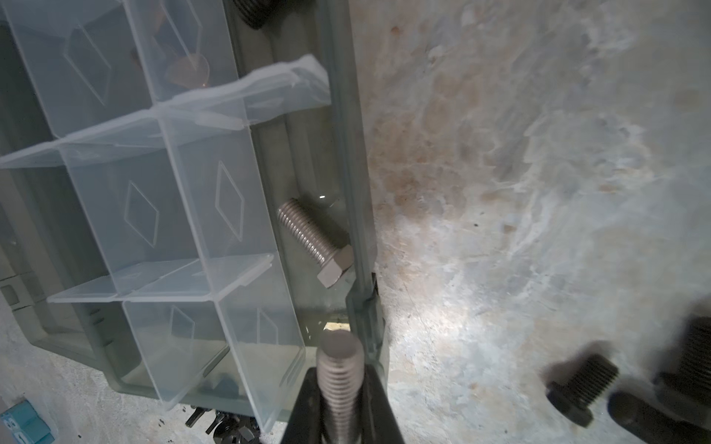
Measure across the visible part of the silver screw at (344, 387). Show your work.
True size ≈ 1.1 cm
Endpoints: (319, 387), (360, 387)
Size in the image = 360 - 319 = 41 px
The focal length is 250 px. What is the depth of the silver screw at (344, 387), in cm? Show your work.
Distance from the camera = focal length × true size / size in the image = 250 × 1.1 / 41 = 6.7 cm
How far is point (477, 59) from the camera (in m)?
0.107
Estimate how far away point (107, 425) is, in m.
0.317
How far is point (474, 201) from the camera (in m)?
0.123
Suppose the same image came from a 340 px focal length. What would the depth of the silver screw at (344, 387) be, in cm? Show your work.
Distance from the camera = focal length × true size / size in the image = 340 × 1.1 / 41 = 9.1 cm
